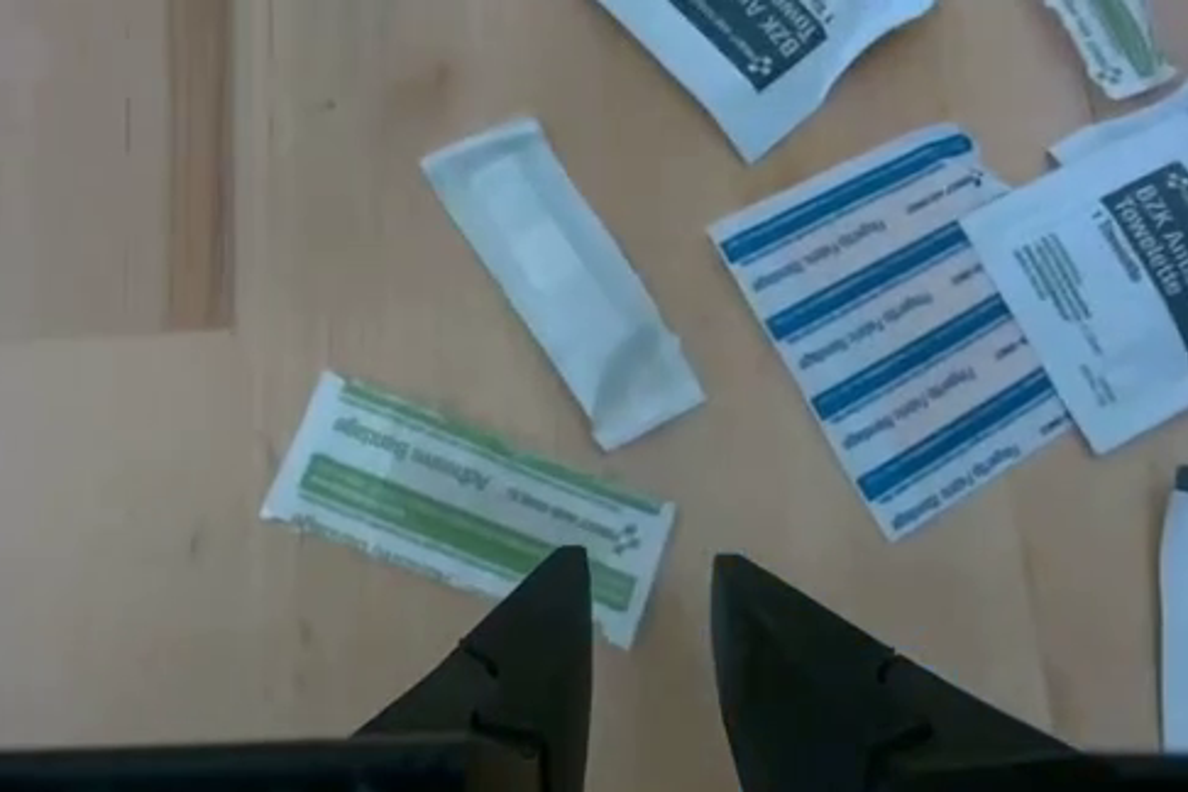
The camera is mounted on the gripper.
Q: If the wrist camera rolled 180 degrees about its lens axis, on which side of the blue-striped packet at (900, 321) would the plain white strip at (561, 282) appear, right or left?
A: right
Q: From the camera's view, does putting your hand on the right side of the blue-striped packet at (900, 321) and pushing move the blue-striped packet at (900, 321) toward the green-striped strip at (463, 499)?
A: yes
Q: Suppose the image is a map with north at the bottom. Is the green-striped strip at (463, 499) north of the plain white strip at (561, 282)?
A: yes
Q: If the screen darkens row by row starting at the bottom, which of the green-striped strip at (463, 499) or the plain white strip at (561, 282) goes dark first?
A: the green-striped strip
